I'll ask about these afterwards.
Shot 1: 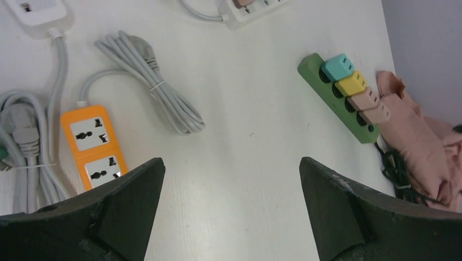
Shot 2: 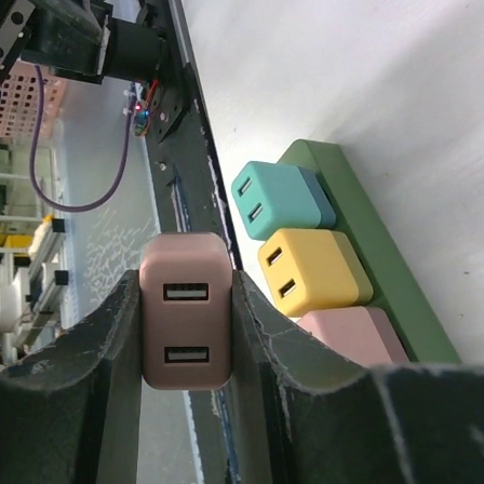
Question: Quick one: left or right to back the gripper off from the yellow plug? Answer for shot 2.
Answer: Left.

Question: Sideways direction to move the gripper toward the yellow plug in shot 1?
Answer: Left.

